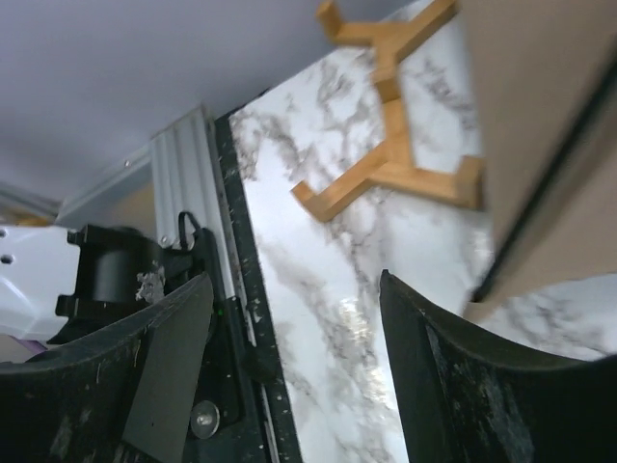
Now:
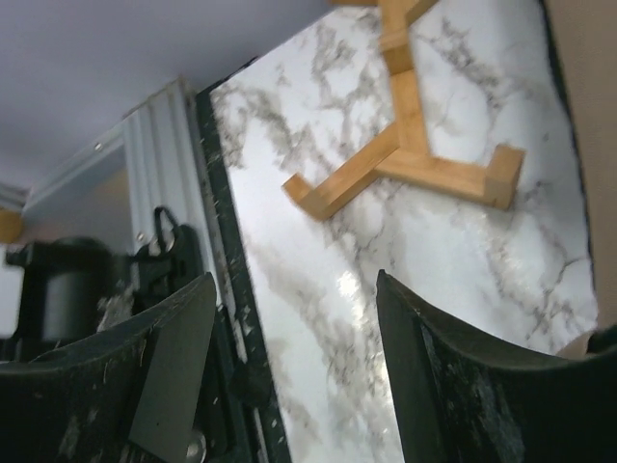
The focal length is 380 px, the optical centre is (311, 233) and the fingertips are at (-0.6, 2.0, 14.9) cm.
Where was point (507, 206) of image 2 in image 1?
[475, 207]
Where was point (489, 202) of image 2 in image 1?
[461, 203]
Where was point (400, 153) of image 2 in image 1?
[389, 165]
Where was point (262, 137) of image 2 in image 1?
[273, 154]
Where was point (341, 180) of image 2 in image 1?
[340, 188]
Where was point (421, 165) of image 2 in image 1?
[406, 174]
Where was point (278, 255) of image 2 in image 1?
[285, 251]
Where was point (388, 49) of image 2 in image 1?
[380, 81]
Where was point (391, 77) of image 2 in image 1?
[383, 104]
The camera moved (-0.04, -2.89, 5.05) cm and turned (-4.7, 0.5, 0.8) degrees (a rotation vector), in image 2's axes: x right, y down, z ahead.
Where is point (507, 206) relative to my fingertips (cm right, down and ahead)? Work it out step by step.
Same point in image 1: (475, 207)
Lens distortion: small
With the camera's turn undone = (475, 207) rotated by (4.7, -0.5, -0.8) degrees = (472, 173)
Disparity in x = 472 − 507 = -35 px
Pixels from centre = 472 − 311 = 161 px
Depth = (focal length × move right − pixels from centre × move ahead) / disparity = (380 × (-0.04) − 161 × 5.05) / (-35) = (-15.2 − 813.05) / (-35) = -828.25 / (-35) = 23.7 cm
Right of the camera ≈ 12.4 cm
Down from the camera ≈ -1.7 cm
From the fingertips = (right, down, depth) − fingertips = (12.4, -1.7, 23.7) − (-0.6, 2.0, 14.9) = (13.0, -3.7, 8.8) cm
If I closed now, would that point be between the fingertips? no
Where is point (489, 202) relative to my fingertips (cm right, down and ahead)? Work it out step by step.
Same point in image 1: (461, 203)
Lens distortion: small
With the camera's turn undone = (461, 203) rotated by (4.7, -0.5, -0.8) degrees = (458, 169)
Disparity in y = 169 − 202 = -33 px
Pixels from centre = 169 − 233 = -64 px
Depth = (focal length × move down − pixels from centre × move ahead) / disparity = (380 × (-2.89) − (-64) × 5.05) / (-33) = (-1098.2 − (-323.2)) / (-33) = -775 / (-33) = 23.5 cm
Right of the camera = (x − centre x) × depth / focal length = (489 − 311) × 23.5 / 380 = 11.0 cm
Down from the camera = (y − centre y) × depth / focal length = (202 − 233) × 23.5 / 380 = -1.9 cm
From the fingertips = (right, down, depth) − fingertips = (11.0, -1.9, 23.5) − (-0.6, 2.0, 14.9) = (11.6, -3.9, 8.6) cm
If I closed now, would that point be between the fingertips? no
